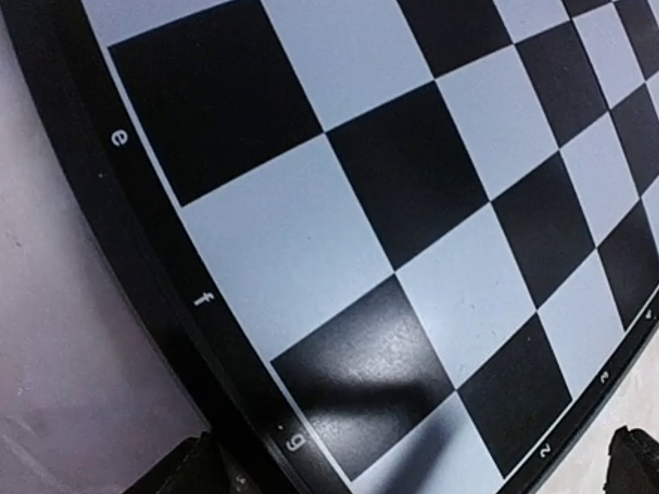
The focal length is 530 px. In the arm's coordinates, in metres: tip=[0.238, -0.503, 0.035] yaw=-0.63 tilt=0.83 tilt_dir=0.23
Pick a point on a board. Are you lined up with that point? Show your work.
Board: at (377, 130)
Going straight down, the gripper lands at: (388, 456)
Offset right in the picture ≈ -0.001 m
Offset up in the picture ≈ 0.068 m
Picture right, in the arm's axes = (cos(yaw), sin(yaw)) = (cos(-0.63), sin(-0.63)) = (0.808, -0.589)
Picture up, in the arm's axes = (-sin(yaw), cos(yaw)) = (0.589, 0.808)
Move = offset right * picture right + offset up * picture up = -0.001 * (0.808, -0.589) + 0.068 * (0.589, 0.808) = (0.039, 0.056) m
New position = tip + move = (0.238, -0.503) + (0.039, 0.056) = (0.277, -0.447) m
Length of the move = sqrt(0.039^2 + 0.056^2) = 0.068 m
Lined up (within 0.02 m)? 0.068 >= 0.02, so no
